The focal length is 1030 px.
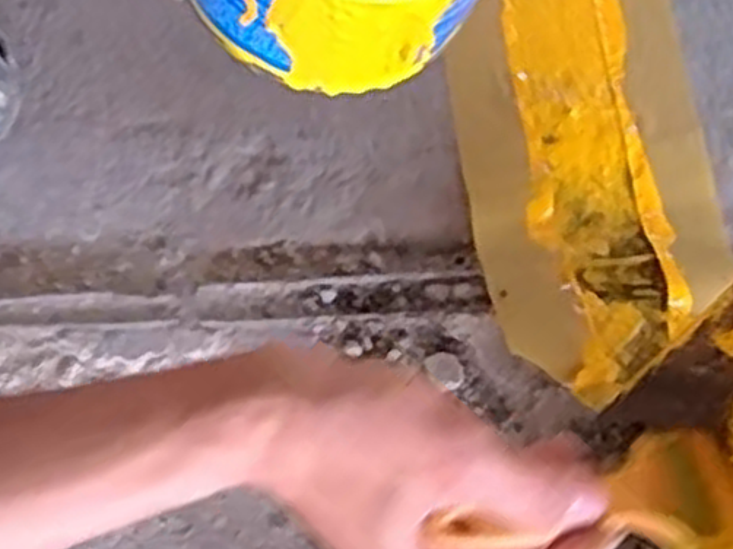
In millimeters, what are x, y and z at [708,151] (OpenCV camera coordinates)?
(196, -71, 595)

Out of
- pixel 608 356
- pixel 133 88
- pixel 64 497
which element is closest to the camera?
pixel 64 497

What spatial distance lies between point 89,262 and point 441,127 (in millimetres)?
208

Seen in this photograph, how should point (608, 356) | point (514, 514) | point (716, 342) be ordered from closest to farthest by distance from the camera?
point (514, 514)
point (716, 342)
point (608, 356)

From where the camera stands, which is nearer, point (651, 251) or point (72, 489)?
point (72, 489)

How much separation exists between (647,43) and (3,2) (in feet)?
1.25

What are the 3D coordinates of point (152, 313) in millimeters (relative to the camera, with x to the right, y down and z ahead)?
(-108, 19, 512)

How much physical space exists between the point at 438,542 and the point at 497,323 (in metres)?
0.20

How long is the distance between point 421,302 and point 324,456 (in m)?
0.22

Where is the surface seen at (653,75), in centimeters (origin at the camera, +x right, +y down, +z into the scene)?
(16.9, -11.7, 61.0)

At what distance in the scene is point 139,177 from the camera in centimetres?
55.2

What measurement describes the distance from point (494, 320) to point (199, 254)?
156 mm

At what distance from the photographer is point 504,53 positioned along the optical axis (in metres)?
0.61

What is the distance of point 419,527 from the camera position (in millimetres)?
326

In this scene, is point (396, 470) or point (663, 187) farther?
point (663, 187)

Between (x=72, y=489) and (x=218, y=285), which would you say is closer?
(x=72, y=489)

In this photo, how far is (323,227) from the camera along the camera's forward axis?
21.68 inches

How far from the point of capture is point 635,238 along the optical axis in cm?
55.9

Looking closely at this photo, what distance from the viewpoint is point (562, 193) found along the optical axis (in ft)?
1.86

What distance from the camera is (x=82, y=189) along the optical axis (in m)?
0.55

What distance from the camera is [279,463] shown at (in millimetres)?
322

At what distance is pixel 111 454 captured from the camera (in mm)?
311

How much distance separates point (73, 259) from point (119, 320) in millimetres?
48
